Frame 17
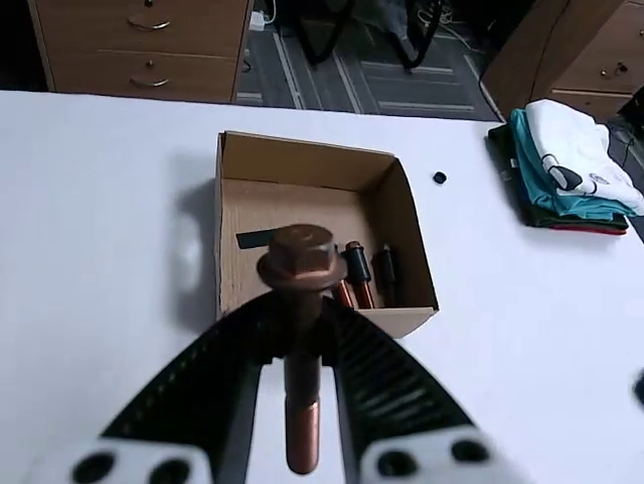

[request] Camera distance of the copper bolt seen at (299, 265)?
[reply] Depth: 11.4 centimeters.
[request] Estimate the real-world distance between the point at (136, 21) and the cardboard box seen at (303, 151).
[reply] Somewhere around 119.5 centimeters.
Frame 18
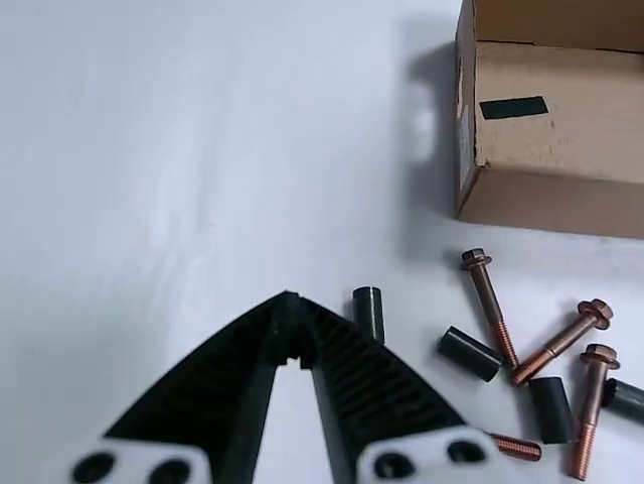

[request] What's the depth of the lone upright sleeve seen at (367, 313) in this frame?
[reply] The camera is 28.0 centimeters from the lone upright sleeve seen at (367, 313).
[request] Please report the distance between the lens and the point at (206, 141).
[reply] The camera is 36.3 centimeters from the point at (206, 141).
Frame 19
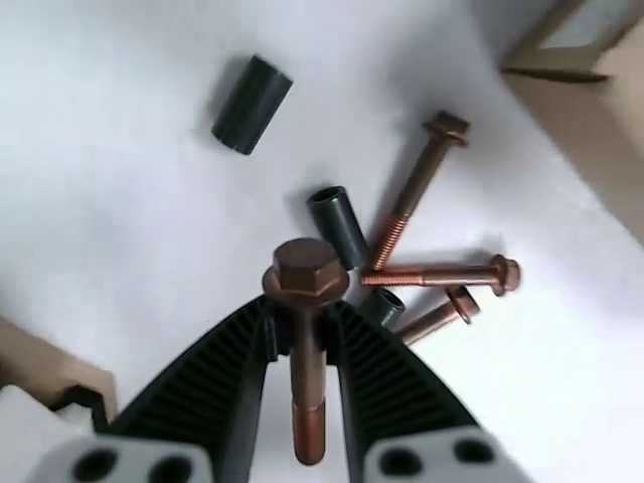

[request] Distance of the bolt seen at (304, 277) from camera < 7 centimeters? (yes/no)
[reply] No.
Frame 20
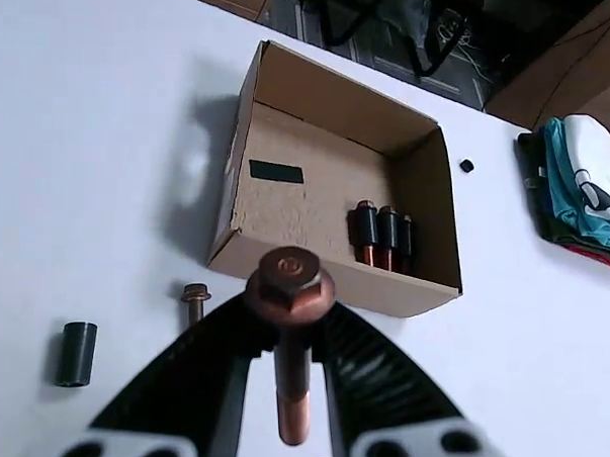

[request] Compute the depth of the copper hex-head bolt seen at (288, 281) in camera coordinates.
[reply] It's roughly 11.0 centimeters from the lens.
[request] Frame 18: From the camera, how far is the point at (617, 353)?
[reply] The point at (617, 353) sits about 27.7 centimeters away.
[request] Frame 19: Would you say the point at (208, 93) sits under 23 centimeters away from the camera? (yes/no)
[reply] Yes.
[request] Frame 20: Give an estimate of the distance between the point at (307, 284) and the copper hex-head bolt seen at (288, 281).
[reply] Around 0.4 centimeters.
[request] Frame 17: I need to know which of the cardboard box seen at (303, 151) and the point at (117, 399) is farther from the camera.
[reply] The cardboard box seen at (303, 151) is the farther one.
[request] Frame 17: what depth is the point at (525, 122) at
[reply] Close to 66.2 centimeters.
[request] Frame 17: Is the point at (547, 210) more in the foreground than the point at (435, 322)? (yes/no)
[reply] No.
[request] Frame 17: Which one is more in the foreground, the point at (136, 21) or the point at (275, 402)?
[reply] The point at (275, 402) is closer.
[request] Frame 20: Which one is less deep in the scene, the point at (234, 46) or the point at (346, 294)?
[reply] The point at (346, 294), it seems.
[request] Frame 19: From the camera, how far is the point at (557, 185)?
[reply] It's 21.8 centimeters away.
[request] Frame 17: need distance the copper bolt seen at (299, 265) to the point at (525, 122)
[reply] I get 64.9 centimeters.
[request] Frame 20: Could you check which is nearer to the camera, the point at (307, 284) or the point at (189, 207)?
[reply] Pretty sure it's the point at (307, 284).
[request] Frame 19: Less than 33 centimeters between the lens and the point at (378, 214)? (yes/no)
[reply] Yes.
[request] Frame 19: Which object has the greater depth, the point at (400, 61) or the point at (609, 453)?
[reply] The point at (609, 453), it's more distant.
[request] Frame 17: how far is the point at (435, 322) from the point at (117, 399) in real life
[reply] It's about 31.2 centimeters.
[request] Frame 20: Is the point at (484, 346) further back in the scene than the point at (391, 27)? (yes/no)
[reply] No.
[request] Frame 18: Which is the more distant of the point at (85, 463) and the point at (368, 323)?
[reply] The point at (368, 323) is deeper.
